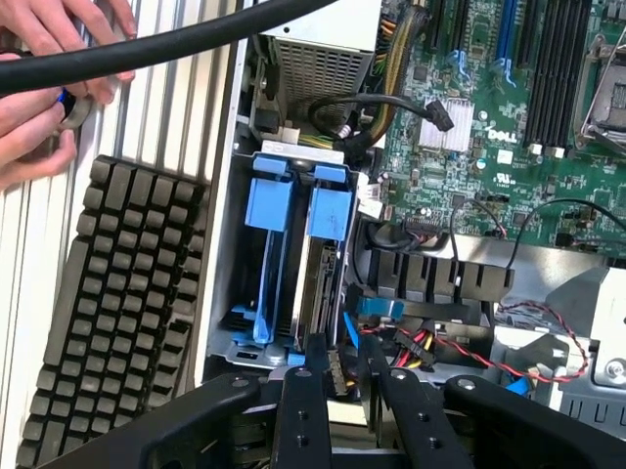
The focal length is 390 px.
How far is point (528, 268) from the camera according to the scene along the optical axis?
36.7 cm

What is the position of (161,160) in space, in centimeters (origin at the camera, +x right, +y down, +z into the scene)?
(-14.3, -7.4, 36.4)

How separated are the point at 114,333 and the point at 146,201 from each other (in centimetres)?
12.3

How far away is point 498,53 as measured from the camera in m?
0.338

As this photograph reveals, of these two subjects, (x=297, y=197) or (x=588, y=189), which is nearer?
(x=297, y=197)

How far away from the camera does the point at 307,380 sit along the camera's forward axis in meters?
0.105

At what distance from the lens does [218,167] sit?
0.195 metres

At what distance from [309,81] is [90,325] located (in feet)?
0.917

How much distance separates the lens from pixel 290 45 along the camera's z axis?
201 millimetres

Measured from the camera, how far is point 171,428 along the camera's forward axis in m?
0.082

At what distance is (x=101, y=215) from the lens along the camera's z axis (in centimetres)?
33.7

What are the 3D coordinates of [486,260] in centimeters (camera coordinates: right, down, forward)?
(16.6, 2.1, 36.6)

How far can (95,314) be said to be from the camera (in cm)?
34.0

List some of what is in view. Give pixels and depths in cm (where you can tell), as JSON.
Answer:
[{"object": "black keyboard", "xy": [109, 323], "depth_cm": 33.8}, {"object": "disk", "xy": [318, 288], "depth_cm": 21.7}, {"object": "motherboard", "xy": [509, 117], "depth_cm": 34.6}, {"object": "thick black hose", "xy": [176, 48]}]

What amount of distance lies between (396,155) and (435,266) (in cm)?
11.8

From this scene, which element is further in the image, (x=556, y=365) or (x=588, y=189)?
(x=588, y=189)

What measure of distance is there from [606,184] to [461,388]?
1.157 ft

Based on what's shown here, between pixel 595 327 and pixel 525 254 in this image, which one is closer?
pixel 595 327
